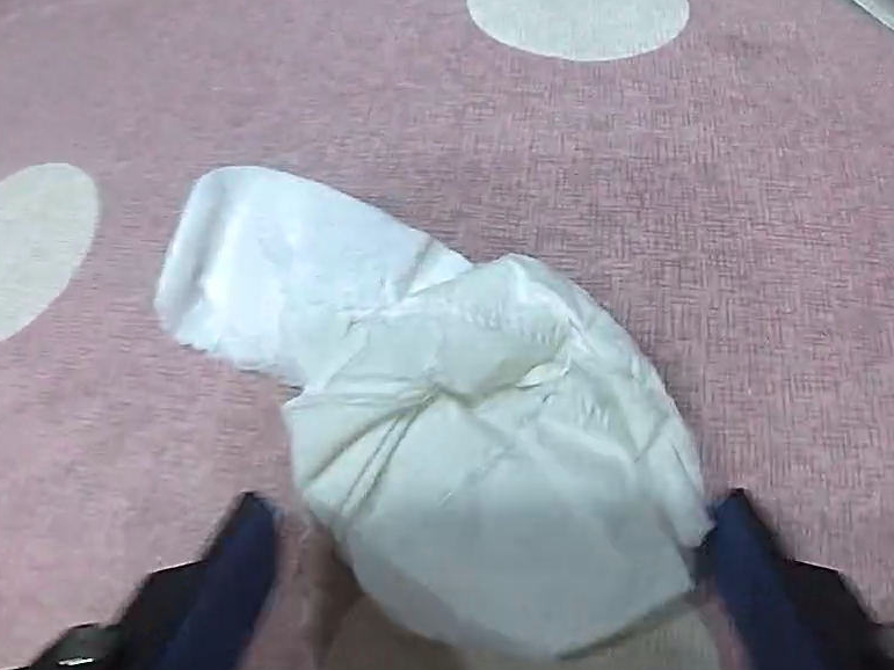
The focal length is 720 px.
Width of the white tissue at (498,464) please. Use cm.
6 cm wide.

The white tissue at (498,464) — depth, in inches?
Around 5 in.

